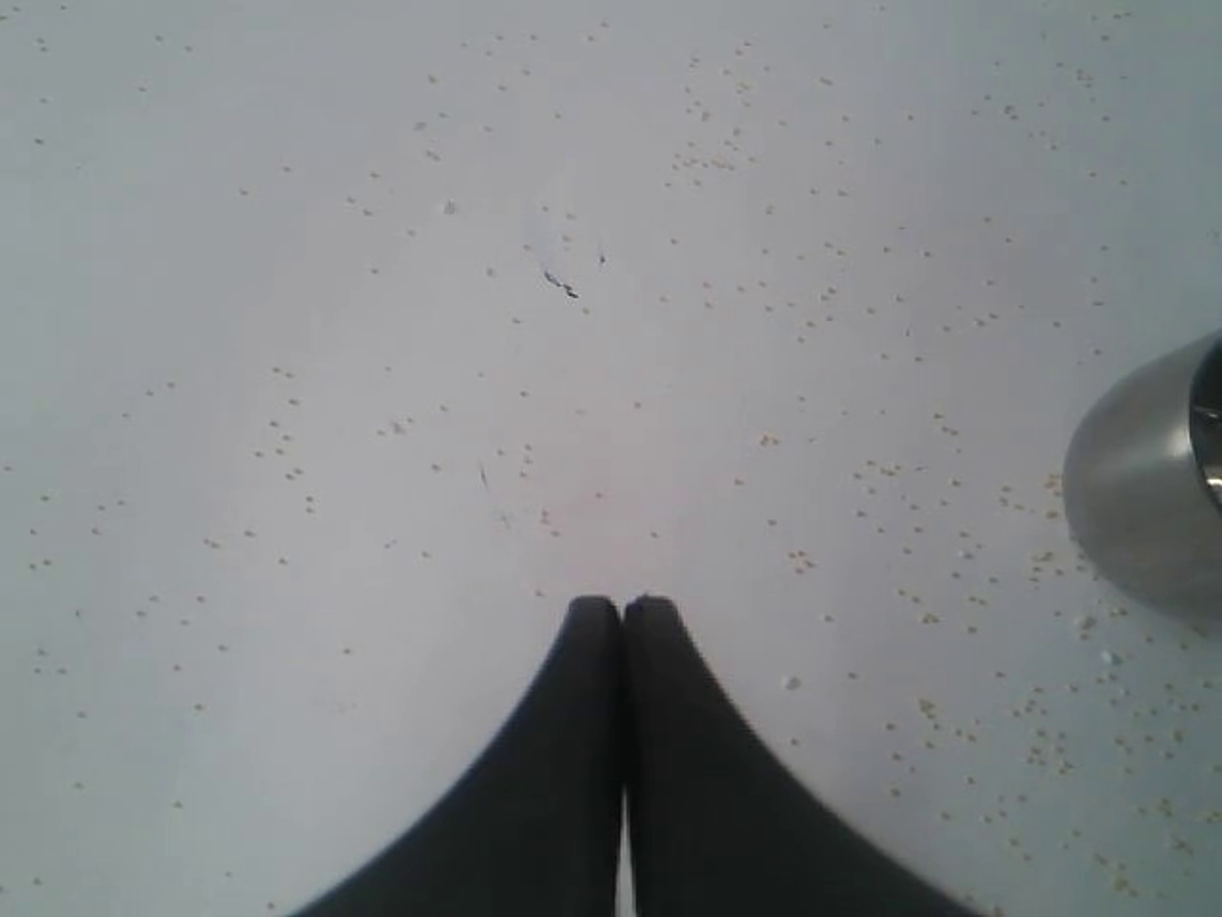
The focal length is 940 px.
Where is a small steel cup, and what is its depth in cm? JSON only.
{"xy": [1142, 463], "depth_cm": 23.5}
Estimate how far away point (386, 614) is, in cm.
29.0
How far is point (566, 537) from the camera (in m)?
0.294
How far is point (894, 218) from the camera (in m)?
0.321
